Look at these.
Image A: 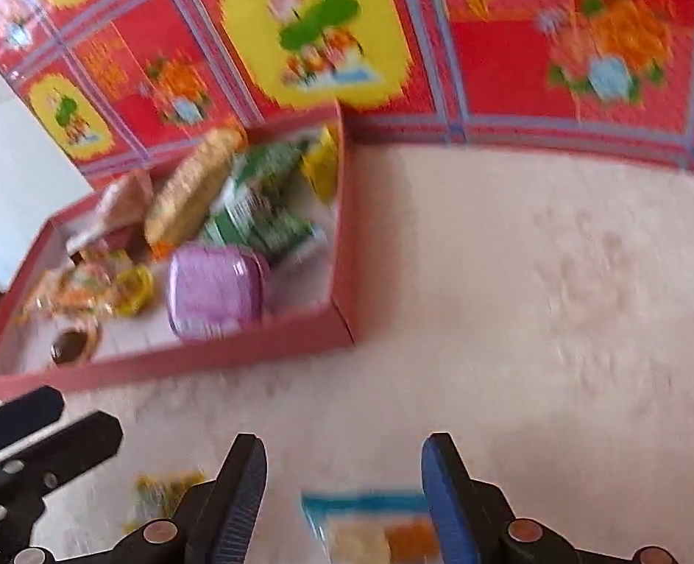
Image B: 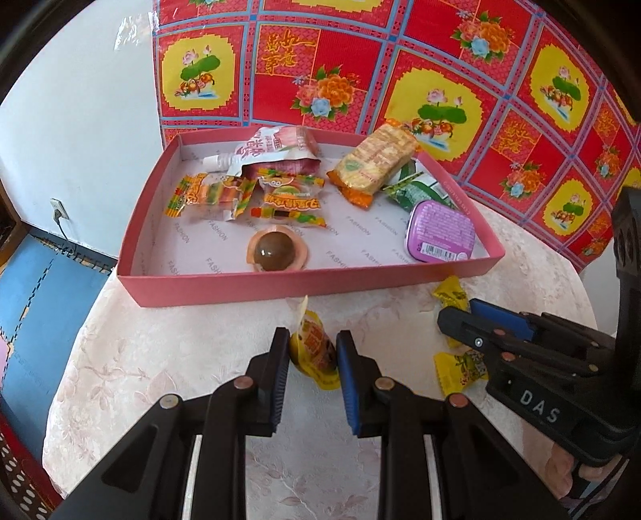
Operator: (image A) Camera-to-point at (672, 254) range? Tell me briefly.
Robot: Close to 168 millimetres.
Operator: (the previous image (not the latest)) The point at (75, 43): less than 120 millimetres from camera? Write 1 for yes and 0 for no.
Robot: 0
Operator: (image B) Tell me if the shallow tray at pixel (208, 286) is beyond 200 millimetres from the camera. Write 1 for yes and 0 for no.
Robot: 0
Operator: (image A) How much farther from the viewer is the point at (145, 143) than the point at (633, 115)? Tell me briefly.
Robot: About 181 millimetres.
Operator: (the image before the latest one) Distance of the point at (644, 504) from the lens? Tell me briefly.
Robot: Around 114 millimetres.
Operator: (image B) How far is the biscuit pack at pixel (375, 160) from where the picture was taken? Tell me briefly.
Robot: Estimated at 192 millimetres.
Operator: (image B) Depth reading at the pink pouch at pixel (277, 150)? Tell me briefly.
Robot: About 173 millimetres.
